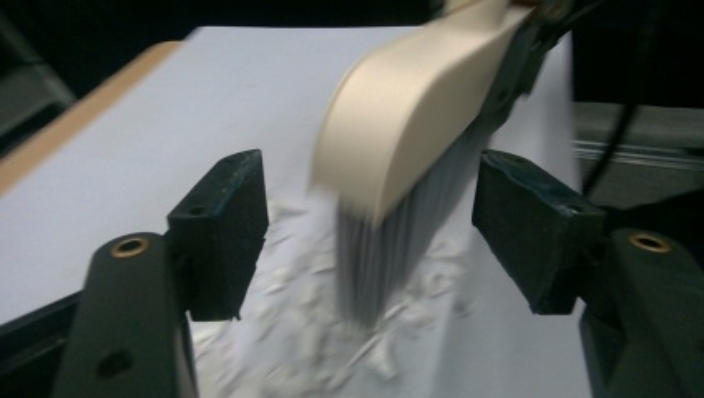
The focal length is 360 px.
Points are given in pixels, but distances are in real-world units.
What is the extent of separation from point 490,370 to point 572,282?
0.128 meters

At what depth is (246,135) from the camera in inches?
13.64

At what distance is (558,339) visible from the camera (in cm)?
19.3

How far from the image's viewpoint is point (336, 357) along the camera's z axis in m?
0.200

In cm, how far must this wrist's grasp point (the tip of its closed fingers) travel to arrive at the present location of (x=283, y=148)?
23.3

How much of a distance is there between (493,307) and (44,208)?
14.77 inches

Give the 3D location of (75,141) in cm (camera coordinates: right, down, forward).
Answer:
(-29.4, -6.1, 38.0)

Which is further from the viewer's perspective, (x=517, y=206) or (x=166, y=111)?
(x=166, y=111)

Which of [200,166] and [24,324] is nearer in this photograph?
[24,324]

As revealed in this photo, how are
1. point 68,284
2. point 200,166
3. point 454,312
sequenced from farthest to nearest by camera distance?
point 200,166, point 68,284, point 454,312

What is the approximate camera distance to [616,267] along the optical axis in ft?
0.227

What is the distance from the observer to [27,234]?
296 mm

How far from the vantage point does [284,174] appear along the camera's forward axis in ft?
0.994

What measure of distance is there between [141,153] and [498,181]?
1.160 ft

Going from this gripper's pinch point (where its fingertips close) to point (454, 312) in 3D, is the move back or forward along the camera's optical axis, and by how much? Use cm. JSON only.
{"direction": "forward", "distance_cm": 10.1}

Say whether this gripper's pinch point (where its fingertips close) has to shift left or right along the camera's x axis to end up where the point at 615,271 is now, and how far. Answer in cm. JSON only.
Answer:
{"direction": "right", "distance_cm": 4.7}

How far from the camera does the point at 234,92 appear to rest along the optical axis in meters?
0.405

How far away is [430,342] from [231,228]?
0.156 metres

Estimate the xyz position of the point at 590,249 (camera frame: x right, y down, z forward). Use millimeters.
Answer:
(52, 11, 78)

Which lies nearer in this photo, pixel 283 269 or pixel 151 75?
pixel 283 269

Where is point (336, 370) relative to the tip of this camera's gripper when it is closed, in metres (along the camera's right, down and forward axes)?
(-0.013, 0.098, 0.088)

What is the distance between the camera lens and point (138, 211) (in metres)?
0.297

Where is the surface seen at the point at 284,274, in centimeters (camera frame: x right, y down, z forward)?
(-4.5, 5.0, 23.9)

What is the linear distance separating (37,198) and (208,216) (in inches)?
14.18

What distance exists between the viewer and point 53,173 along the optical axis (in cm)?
34.7

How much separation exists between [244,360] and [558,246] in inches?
7.26

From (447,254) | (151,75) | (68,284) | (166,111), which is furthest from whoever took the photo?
(151,75)
